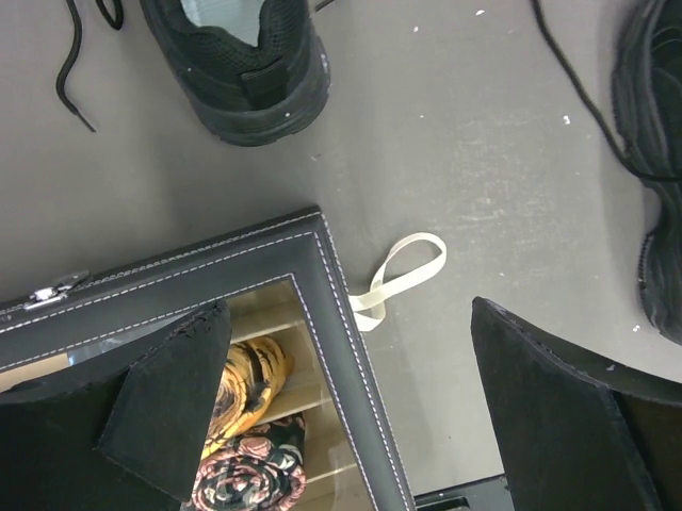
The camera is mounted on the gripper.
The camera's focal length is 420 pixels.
[request] What's the horizontal offset of the shoe at (247,59) from the tool tip in this view? Use centimeters. Roughly is fine. Use signs: + is right.
[reply] -4
[request] How far must I push the gripper forward so the fingertips line up with the shoe at (247,59)? Use centimeters. Roughly is fine.
[reply] 9
